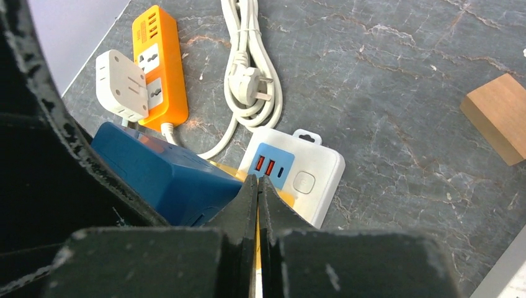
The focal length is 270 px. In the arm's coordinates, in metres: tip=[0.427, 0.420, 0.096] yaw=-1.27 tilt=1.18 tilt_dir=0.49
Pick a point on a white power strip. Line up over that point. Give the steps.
White power strip: at (304, 166)
Where the gripper would land: (258, 180)
Error right in the picture ≈ 0.010 m
Error up in the picture ≈ 0.019 m
Picture right, in the arm's axes = (cos(yaw), sin(yaw)) = (cos(-1.27), sin(-1.27)) = (0.296, -0.955)
Picture up, in the arm's axes = (-sin(yaw), cos(yaw)) = (0.955, 0.296)
Move = error right × picture right + error up × picture up = 0.010 × (0.296, -0.955) + 0.019 × (0.955, 0.296) = (0.021, -0.004) m
Target = tip + move = (0.427, 0.420) + (0.021, -0.004) = (0.448, 0.416) m
Length of the move = √(0.021² + (-0.004)²) = 0.021 m
Lined up to begin with (within 0.02 m)? 0.021 ≥ 0.02, so no
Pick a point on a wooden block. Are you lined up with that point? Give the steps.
Wooden block: at (494, 105)
Where the gripper would land: (258, 180)
Error right in the picture ≈ 0.132 m
Error up in the picture ≈ 0.047 m
Picture right, in the arm's axes = (cos(yaw), sin(yaw)) = (cos(-1.27), sin(-1.27)) = (0.296, -0.955)
Picture up, in the arm's axes = (-sin(yaw), cos(yaw)) = (0.955, 0.296)
Move = error right × picture right + error up × picture up = 0.132 × (0.296, -0.955) + 0.047 × (0.955, 0.296) = (0.084, -0.112) m
Target = tip + move = (0.427, 0.420) + (0.084, -0.112) = (0.511, 0.308) m
Length of the move = √(0.084² + (-0.112)²) = 0.140 m
Lined up (within 0.02 m)? 0.140 ≥ 0.02, so no
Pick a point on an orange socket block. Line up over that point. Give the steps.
Orange socket block: at (154, 27)
Where the gripper would land: (258, 180)
Error right in the picture ≈ -0.172 m
Error up in the picture ≈ 0.206 m
Picture right, in the arm's axes = (cos(yaw), sin(yaw)) = (cos(-1.27), sin(-1.27)) = (0.296, -0.955)
Picture up, in the arm's axes = (-sin(yaw), cos(yaw)) = (0.955, 0.296)
Move = error right × picture right + error up × picture up = -0.172 × (0.296, -0.955) + 0.206 × (0.955, 0.296) = (0.146, 0.225) m
Target = tip + move = (0.427, 0.420) + (0.146, 0.225) = (0.573, 0.645) m
Length of the move = √(0.146² + 0.225²) = 0.268 m
Lined up to begin with (within 0.02 m)? 0.268 ≥ 0.02, so no
